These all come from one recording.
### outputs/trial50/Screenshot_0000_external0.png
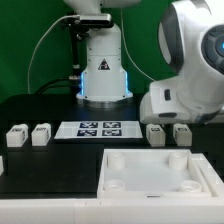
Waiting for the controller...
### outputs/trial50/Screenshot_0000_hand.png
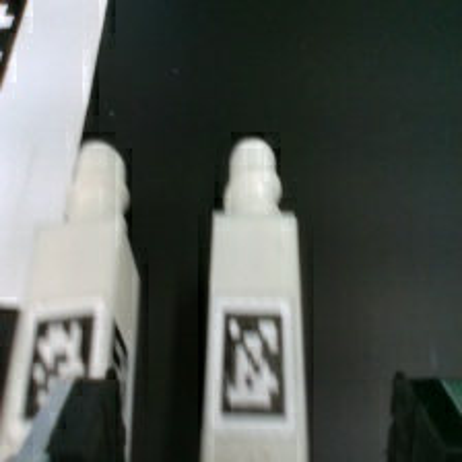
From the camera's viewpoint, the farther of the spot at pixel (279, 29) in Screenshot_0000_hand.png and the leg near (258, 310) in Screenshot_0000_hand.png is the spot at pixel (279, 29) in Screenshot_0000_hand.png.
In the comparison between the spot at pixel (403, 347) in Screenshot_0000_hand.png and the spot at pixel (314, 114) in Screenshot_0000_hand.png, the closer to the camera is the spot at pixel (403, 347) in Screenshot_0000_hand.png.
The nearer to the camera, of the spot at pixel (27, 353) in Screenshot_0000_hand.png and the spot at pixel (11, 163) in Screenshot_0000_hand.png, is the spot at pixel (27, 353) in Screenshot_0000_hand.png.
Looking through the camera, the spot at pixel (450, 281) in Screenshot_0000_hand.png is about 15 cm away.
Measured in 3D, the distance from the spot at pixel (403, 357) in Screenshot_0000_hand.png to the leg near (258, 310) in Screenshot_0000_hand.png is 7 cm.
